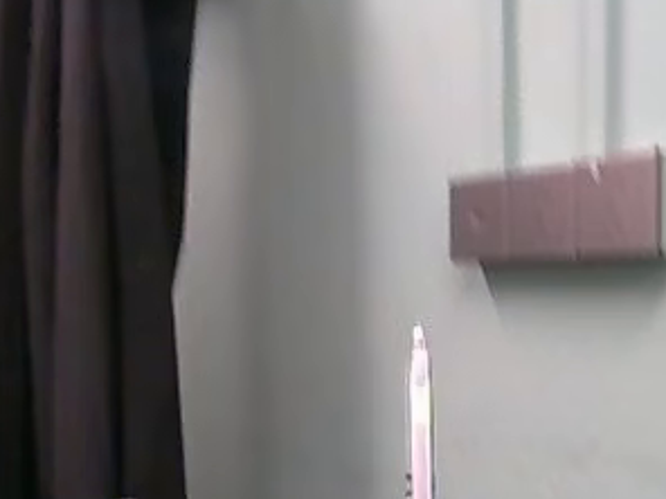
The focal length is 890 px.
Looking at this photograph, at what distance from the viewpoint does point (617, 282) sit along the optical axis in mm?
807

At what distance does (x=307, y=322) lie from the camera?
1.27 metres

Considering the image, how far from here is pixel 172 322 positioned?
1092mm

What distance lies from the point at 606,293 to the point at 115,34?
0.65m

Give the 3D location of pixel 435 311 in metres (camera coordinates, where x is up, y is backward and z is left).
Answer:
(-0.073, -1.026, -0.119)

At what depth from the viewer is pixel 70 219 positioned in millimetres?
1060

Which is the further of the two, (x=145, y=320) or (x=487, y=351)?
(x=145, y=320)

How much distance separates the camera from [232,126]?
4.829ft

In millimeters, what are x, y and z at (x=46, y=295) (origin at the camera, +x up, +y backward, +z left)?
(-59, -1117, 357)

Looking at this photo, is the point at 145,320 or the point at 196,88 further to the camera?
the point at 196,88

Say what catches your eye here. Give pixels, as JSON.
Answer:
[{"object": "thermometer", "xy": [419, 495]}]

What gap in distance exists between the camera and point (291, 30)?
1319 mm

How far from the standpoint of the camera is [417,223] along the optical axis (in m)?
1.06

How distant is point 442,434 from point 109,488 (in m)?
0.40

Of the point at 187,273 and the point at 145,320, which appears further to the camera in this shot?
the point at 187,273

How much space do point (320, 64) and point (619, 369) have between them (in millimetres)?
644

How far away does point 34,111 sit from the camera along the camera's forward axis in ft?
3.66

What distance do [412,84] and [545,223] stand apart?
31.6cm
